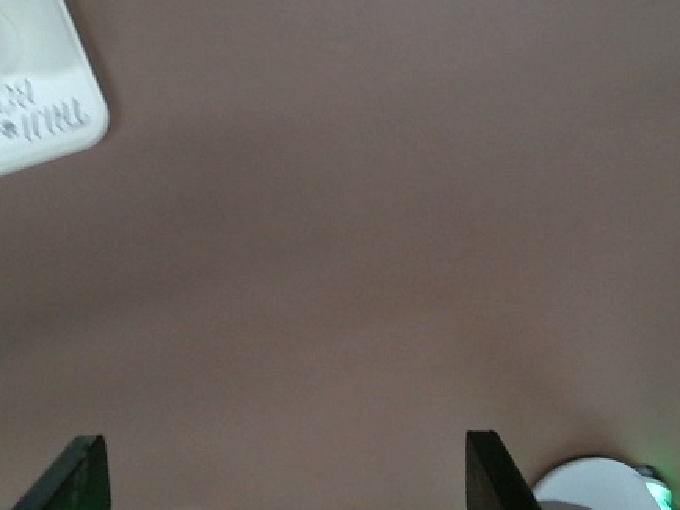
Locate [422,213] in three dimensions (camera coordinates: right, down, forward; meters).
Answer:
(0.082, -0.042, 0.605)

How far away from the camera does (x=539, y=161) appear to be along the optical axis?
0.593 meters

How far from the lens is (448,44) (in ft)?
1.795

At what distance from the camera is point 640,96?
0.575m

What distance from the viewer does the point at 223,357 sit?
651mm

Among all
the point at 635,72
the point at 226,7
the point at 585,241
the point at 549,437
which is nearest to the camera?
the point at 226,7

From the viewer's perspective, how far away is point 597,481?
70.4 cm

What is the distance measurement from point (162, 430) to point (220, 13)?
0.448 metres

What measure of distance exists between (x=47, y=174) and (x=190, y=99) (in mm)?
157

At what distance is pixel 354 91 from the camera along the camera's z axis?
21.95 inches

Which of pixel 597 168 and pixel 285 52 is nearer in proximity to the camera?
pixel 285 52

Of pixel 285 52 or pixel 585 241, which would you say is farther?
pixel 585 241

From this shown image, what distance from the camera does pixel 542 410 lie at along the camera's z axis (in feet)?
2.291

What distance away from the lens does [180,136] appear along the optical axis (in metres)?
0.563

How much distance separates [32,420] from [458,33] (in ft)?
1.972

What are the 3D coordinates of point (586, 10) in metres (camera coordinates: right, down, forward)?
(0.225, -0.224, 0.543)

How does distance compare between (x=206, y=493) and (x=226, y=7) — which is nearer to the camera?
(x=226, y=7)

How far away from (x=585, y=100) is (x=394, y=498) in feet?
1.617

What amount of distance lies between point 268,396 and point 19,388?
0.879 ft

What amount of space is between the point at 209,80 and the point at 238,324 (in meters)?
0.251

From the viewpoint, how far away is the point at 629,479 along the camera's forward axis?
70.9cm

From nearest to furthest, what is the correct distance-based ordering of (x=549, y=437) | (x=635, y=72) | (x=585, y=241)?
(x=635, y=72), (x=585, y=241), (x=549, y=437)

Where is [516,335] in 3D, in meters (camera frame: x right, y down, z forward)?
(0.190, 0.086, 0.662)
